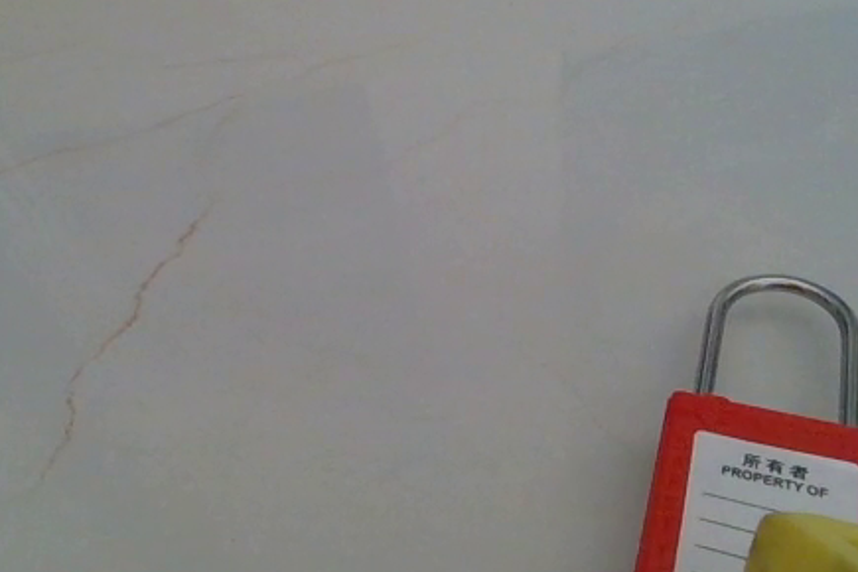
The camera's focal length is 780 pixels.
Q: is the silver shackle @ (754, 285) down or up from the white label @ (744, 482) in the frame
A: up
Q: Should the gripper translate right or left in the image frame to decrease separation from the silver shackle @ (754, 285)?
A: right
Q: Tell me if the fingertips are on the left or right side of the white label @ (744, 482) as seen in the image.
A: left
